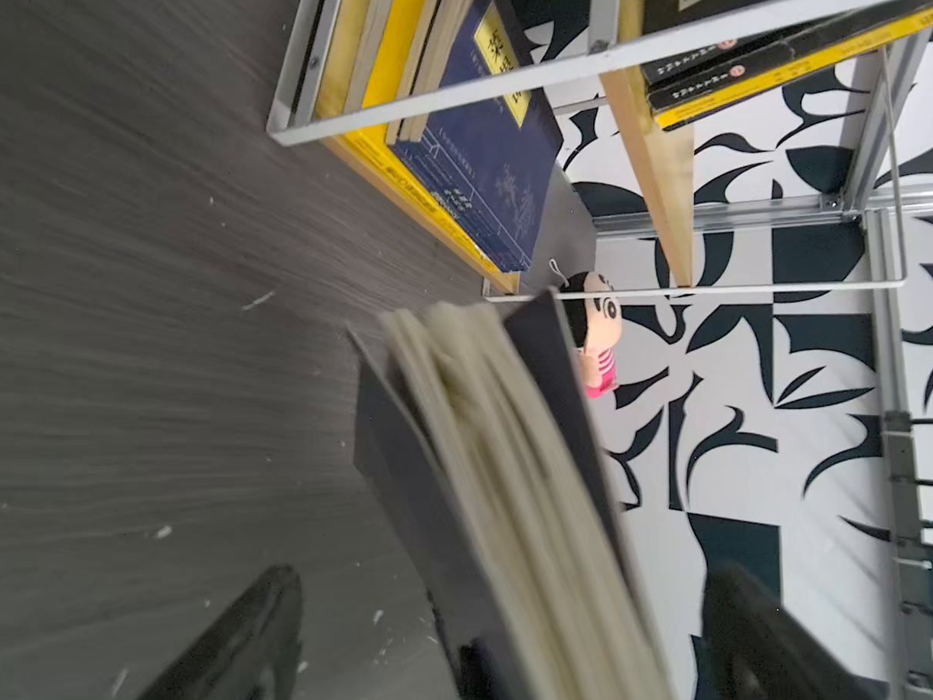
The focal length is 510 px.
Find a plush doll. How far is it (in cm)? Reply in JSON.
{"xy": [595, 318], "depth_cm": 68.4}
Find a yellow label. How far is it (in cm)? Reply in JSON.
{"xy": [497, 53], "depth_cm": 37.2}
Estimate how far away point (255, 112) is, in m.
0.295
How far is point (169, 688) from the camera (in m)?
0.063
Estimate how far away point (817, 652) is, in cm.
7.1
